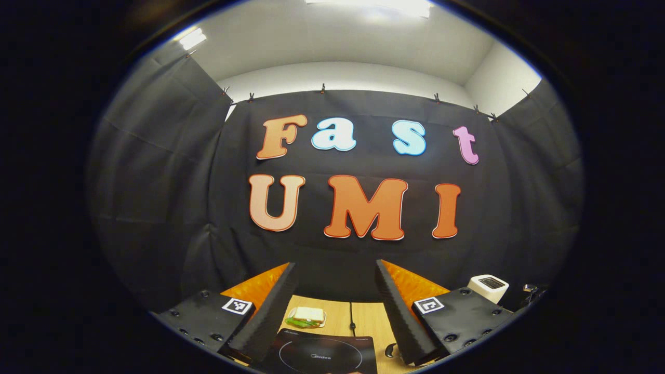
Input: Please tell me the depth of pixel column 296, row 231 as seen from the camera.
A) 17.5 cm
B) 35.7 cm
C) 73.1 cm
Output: C
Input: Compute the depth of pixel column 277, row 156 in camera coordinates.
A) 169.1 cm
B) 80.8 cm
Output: B
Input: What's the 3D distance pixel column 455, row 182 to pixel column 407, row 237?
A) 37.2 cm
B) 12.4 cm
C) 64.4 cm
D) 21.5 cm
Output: A
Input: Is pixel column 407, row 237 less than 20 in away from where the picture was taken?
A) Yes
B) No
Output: B
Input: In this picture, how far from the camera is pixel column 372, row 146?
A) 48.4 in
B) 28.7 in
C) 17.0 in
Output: B
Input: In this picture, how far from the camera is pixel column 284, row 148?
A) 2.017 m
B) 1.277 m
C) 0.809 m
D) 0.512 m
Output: C
